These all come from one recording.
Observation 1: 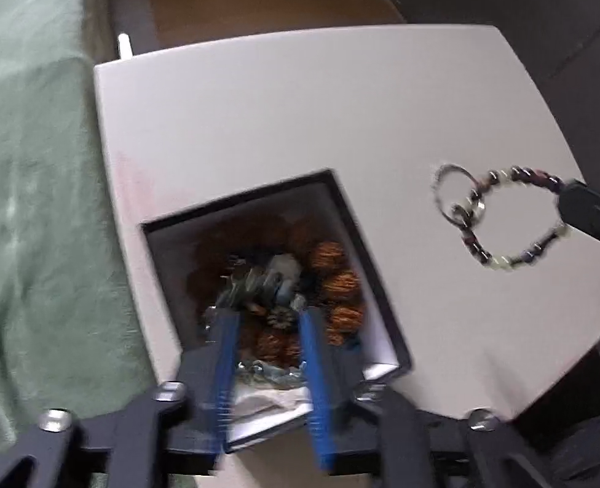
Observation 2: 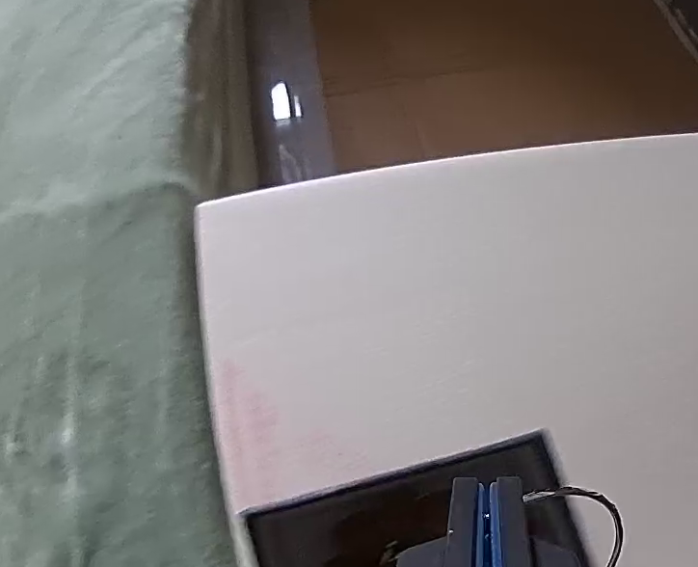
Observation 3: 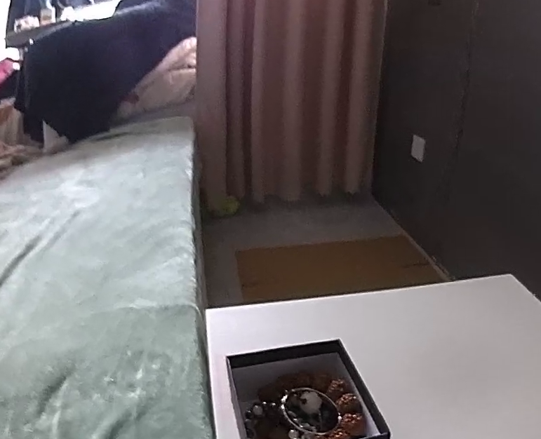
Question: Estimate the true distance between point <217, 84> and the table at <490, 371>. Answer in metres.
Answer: 1.513

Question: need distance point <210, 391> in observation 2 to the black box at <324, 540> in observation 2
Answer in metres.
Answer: 0.090

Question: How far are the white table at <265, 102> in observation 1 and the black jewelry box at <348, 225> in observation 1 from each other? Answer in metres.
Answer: 0.128

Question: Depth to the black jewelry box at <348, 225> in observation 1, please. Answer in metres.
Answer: 0.199

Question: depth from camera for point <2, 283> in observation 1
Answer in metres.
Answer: 0.190

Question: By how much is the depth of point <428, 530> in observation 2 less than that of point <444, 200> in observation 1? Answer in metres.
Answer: 0.083

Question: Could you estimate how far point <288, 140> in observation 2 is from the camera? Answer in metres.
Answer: 0.894

